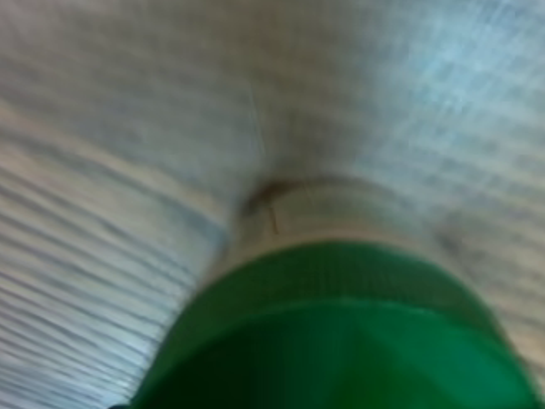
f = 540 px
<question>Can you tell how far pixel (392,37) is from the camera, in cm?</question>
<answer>13.8 cm from the camera.</answer>
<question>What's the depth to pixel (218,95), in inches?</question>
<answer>That's 5.7 in.</answer>
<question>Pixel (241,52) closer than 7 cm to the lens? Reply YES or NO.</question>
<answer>NO</answer>
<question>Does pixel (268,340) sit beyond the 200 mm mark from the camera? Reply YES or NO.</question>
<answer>NO</answer>
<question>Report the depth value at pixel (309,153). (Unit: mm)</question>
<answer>Roughly 146 mm from the viewpoint.</answer>
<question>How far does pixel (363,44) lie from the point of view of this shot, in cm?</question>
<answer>I'd say 13.9 cm.</answer>
